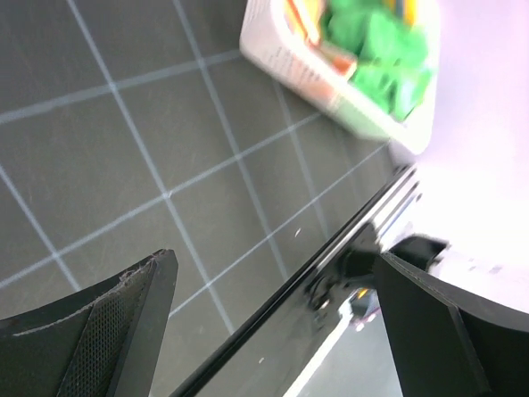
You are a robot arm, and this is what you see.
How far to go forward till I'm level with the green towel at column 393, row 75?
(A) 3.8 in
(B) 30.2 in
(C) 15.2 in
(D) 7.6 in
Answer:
C
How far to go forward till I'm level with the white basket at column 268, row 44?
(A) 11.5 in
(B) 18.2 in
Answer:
A
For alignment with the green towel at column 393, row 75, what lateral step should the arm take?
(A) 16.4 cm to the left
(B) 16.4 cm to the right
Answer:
B
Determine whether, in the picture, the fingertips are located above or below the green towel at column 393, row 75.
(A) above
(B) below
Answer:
B
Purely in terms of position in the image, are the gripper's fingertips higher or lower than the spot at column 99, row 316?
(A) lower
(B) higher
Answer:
B
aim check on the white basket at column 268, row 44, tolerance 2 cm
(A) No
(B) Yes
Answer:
A
